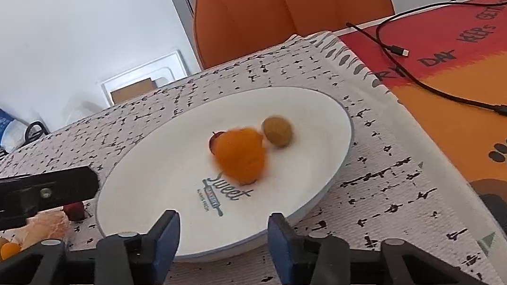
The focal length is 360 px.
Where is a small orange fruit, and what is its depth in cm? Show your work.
Pixel: (239, 149)
Opposite edges: (234, 129), (247, 184)
Apparent size = sqrt((247 - 234)^2 + (184 - 129)^2) = 57 px
Actual size: about 4.4 cm
Distance = focal length * actual size / apparent size = 360 * 4.4 / 57 = 27.8 cm
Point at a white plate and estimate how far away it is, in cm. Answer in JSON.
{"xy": [168, 171], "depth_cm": 32.4}
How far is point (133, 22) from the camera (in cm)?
170.6
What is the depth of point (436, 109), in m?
0.28
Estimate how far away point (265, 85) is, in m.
0.44
